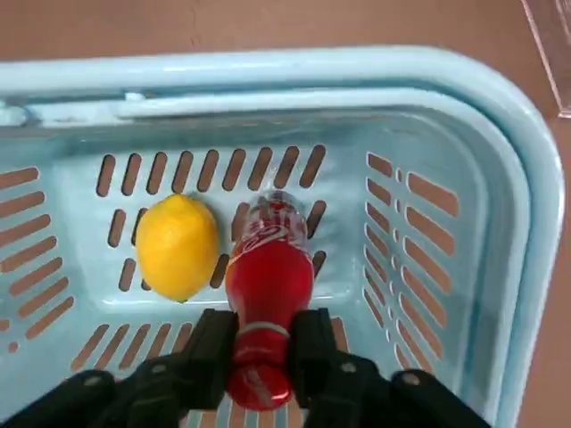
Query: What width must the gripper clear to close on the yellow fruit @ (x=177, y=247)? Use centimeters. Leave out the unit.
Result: 6.2
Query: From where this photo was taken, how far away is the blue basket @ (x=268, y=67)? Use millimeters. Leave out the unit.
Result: 99
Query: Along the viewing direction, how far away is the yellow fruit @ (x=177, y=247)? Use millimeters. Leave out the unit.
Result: 253
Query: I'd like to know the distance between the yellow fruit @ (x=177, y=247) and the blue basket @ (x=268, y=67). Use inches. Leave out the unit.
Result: 7.2
